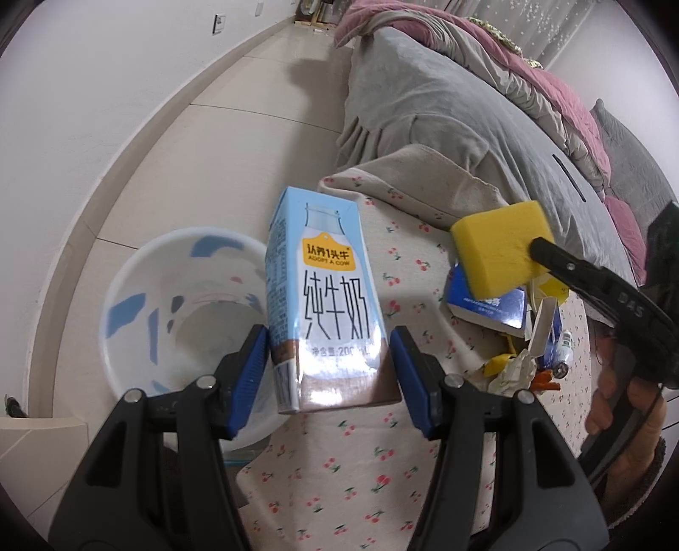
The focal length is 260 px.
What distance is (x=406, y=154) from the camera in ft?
0.783

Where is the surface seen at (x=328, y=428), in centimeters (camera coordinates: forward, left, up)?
(16.8, 0.0, -12.0)

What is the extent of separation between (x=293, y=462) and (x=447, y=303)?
0.680 feet

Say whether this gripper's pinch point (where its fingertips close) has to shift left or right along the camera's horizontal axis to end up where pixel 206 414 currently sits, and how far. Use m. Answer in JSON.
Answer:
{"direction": "left", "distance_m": 0.034}

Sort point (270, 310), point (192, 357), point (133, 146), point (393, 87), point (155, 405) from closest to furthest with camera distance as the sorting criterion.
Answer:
point (155, 405) → point (270, 310) → point (192, 357) → point (393, 87) → point (133, 146)

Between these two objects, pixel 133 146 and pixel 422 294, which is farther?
pixel 133 146

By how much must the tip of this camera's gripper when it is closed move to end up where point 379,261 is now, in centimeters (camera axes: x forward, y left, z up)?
(11.1, -4.7, 4.0)

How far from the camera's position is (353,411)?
178mm

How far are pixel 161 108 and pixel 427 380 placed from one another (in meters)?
0.873

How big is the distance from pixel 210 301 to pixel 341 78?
1247 millimetres

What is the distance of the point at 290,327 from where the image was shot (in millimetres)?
99

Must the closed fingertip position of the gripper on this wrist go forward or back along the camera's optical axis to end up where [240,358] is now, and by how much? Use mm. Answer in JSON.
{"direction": "back", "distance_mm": 44}

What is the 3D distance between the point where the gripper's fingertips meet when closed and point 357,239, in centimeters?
5.2

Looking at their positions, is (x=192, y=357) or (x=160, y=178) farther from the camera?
(x=160, y=178)

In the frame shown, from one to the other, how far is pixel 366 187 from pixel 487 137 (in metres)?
0.146

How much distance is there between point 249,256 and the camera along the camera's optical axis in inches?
8.88

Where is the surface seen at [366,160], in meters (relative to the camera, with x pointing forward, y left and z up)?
(0.380, -0.058, 0.168)

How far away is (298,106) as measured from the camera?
32.87 inches

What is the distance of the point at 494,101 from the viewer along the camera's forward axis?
0.255 metres

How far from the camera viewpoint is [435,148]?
0.732ft

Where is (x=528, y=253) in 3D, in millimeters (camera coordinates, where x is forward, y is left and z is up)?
(149, -144, 10)

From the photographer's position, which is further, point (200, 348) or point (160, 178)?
point (160, 178)

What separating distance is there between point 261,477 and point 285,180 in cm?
64.5

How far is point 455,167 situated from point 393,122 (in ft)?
0.364

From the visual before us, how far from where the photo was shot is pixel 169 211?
0.527 metres

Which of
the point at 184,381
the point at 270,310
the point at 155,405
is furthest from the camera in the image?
the point at 184,381

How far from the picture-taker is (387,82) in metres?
0.401
